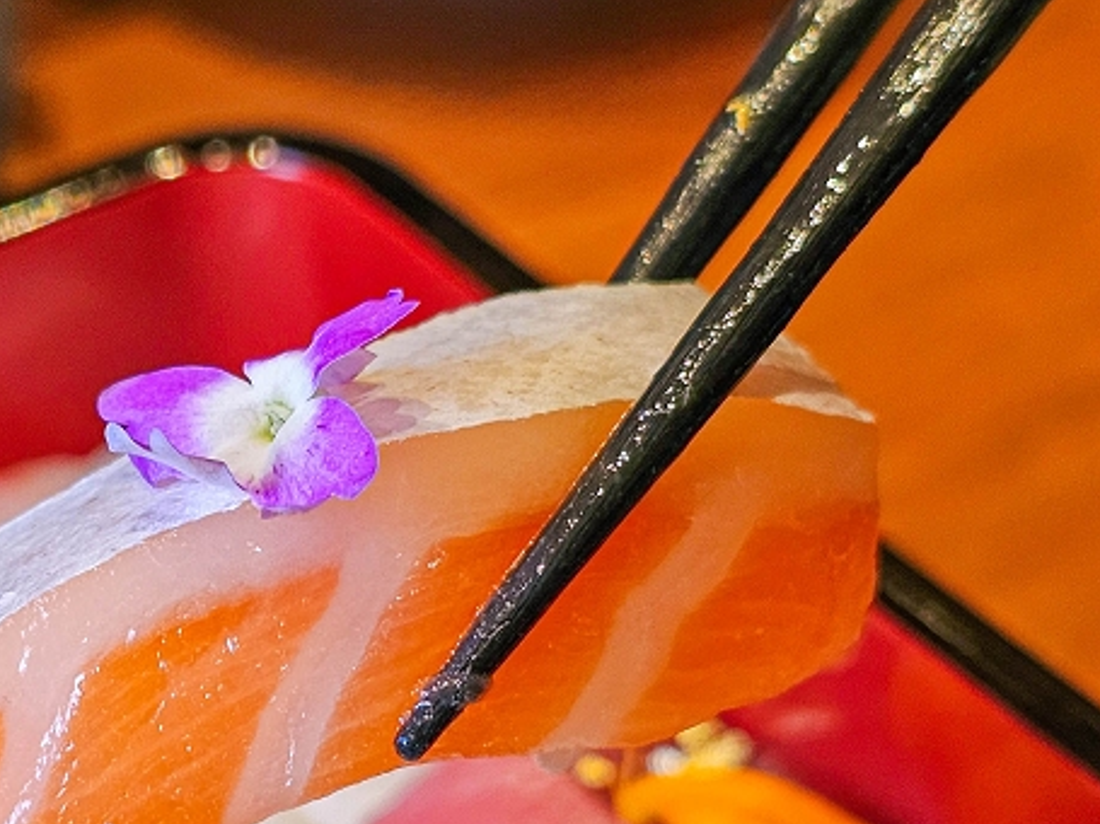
How far does pixel <724, 813> sit from the salmon sashimi slice at <300, 631>? In centimeters, please. No need to be exact. Number only.
5

Between pixel <80, 798> and pixel <54, 320>, which is at greater depth?
pixel <54, 320>

Give the depth of the salmon sashimi slice at <300, 631> relative to the camera. In centimeters, please. No need to be exact. Number only.
16

Determine whether the purple edible flower is positioned farther from the camera than pixel <1067, 733>. Write 1 for yes and 0 for no.
0

how far away is pixel <724, 813> from the camera in this shot
In centimeters, please. No need to be exact. Number only.
20

Next, the distance between the purple edible flower at <259, 419> and pixel <1067, 733>. In centimeters, please. No need to be exact. Number only.
6

